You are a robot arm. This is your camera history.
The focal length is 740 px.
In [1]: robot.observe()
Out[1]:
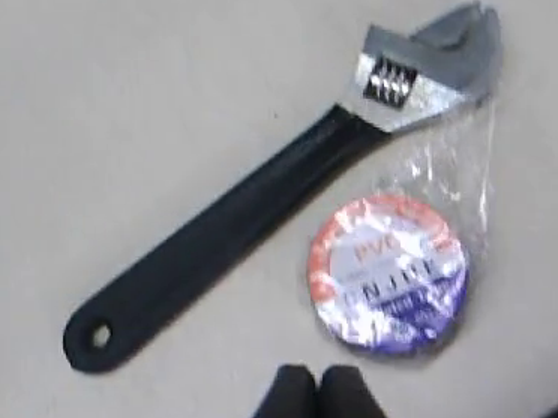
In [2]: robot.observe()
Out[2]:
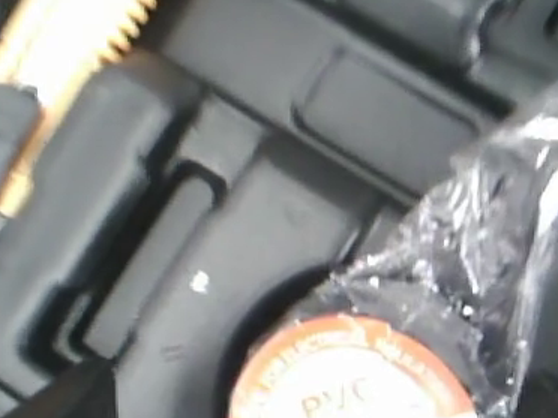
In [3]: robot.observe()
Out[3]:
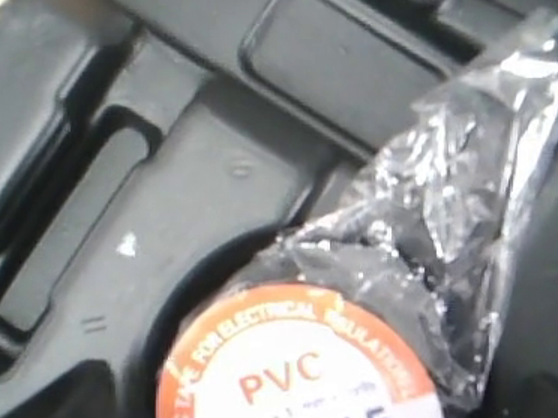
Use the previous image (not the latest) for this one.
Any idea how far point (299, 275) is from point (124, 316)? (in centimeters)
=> about 4.0 centimetres
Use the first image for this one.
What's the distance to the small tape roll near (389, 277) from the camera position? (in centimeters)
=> about 22.4 centimetres
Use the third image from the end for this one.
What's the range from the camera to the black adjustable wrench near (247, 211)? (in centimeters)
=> about 25.5 centimetres
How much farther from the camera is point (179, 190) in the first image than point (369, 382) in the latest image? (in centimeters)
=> 15.8 centimetres
